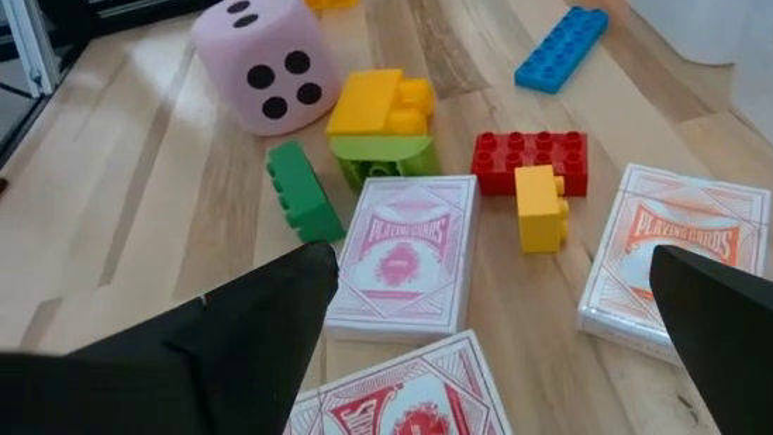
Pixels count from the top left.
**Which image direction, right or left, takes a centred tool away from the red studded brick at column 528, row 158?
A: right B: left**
B

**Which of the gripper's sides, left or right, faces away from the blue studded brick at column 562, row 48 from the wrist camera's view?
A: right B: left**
B

